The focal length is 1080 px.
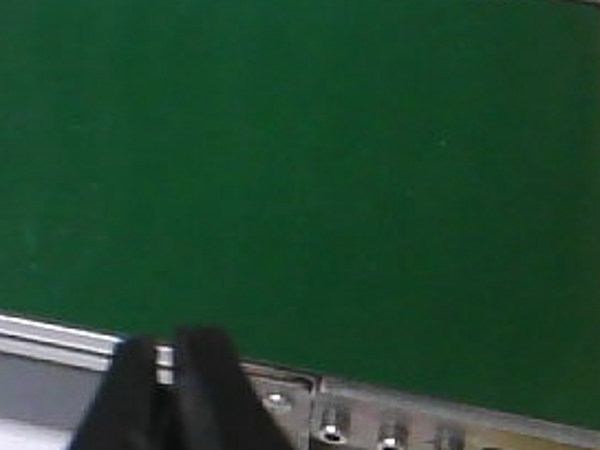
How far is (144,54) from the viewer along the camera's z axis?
1.125ft

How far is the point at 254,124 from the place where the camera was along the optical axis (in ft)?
1.079

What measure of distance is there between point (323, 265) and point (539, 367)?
60mm

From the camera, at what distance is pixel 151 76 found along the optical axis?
338 millimetres

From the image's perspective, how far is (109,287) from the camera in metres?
0.294

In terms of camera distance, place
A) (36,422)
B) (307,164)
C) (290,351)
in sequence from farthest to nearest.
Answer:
(36,422) → (307,164) → (290,351)

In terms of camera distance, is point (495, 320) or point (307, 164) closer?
point (495, 320)

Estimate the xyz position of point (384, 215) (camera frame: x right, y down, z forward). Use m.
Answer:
(0.024, -0.003, 0.313)

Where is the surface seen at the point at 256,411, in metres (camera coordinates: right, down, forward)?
(-0.004, 0.016, 0.096)

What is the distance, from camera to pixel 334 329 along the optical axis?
0.953 ft

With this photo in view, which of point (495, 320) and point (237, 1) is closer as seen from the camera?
point (495, 320)

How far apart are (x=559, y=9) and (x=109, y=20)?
146 mm

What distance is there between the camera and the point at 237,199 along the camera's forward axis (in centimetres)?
31.3

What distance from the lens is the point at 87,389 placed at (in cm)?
35.3

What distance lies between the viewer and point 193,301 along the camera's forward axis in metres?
0.294

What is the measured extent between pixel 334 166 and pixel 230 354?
0.716 ft

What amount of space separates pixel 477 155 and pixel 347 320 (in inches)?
2.70

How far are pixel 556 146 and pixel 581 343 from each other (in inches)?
2.52

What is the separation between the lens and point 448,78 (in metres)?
0.342

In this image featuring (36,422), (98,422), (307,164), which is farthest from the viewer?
(36,422)

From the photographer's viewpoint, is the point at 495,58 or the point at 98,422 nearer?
the point at 98,422

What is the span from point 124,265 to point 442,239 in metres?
0.088

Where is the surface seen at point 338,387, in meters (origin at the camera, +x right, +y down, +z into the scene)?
(0.009, 0.040, 0.282)
